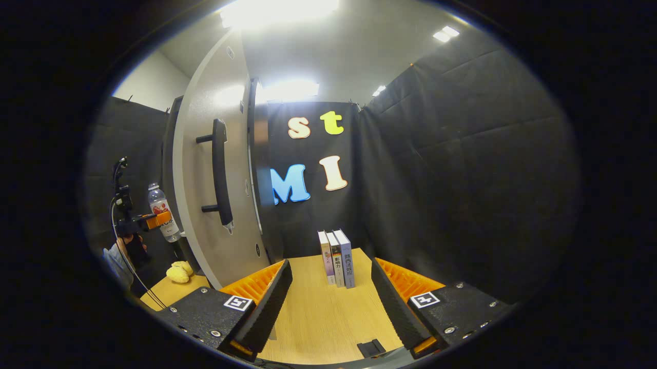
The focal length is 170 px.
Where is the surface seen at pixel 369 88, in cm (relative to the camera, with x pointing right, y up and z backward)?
(75.5, 211.9, -247.8)

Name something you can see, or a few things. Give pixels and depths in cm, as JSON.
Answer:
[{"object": "white door", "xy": [205, 205], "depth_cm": 14.5}]

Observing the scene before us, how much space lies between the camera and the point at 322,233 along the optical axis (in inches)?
23.80

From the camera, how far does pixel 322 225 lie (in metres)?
1.022

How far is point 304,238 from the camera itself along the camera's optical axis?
3.233 feet

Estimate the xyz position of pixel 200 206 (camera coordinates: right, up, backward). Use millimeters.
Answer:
(-135, -22, -132)

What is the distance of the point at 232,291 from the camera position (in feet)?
0.245

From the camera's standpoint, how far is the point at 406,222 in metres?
0.790

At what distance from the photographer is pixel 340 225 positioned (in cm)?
104.6

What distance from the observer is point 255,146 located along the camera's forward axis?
44.6 centimetres

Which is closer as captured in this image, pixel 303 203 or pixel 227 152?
pixel 227 152

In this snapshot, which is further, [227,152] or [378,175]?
[378,175]

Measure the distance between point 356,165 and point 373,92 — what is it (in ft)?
8.166

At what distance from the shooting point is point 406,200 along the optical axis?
0.796 m

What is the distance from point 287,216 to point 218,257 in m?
0.856

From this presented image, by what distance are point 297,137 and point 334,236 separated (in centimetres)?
86.6

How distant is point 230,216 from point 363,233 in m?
1.019

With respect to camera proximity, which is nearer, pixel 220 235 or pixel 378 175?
pixel 220 235
